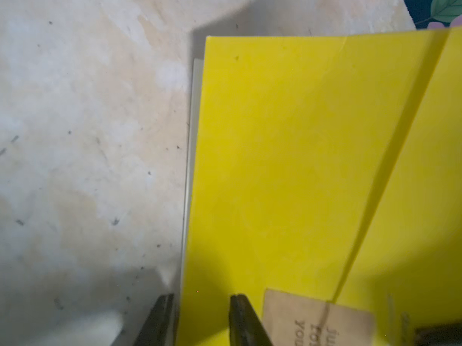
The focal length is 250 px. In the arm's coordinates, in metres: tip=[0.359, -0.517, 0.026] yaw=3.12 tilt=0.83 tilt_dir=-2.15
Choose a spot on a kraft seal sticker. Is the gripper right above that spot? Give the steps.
Kraft seal sticker: pixel (318, 337)
Going straight down, the gripper lands at: (207, 306)
Error right in the picture ≈ 0.026 m
Error up in the picture ≈ -0.006 m
Picture right, in the arm's axes = (cos(yaw), sin(yaw)) = (cos(3.12), sin(3.12)) = (-1.000, 0.022)
Picture up, in the arm's axes = (-sin(yaw), cos(yaw)) = (-0.022, -1.000)
Move = error right × picture right + error up × picture up = 0.026 × (-1.000, 0.022) + (-0.006) × (-0.022, -1.000) = (-0.026, 0.007) m
Goal = tip + move = (0.359, -0.517) + (-0.026, 0.007) = (0.333, -0.510) m
Distance to move = √((-0.026)² + 0.007²) = 0.027 m
Lined up (within 0.02 m)? 0.027 ≥ 0.02, so no
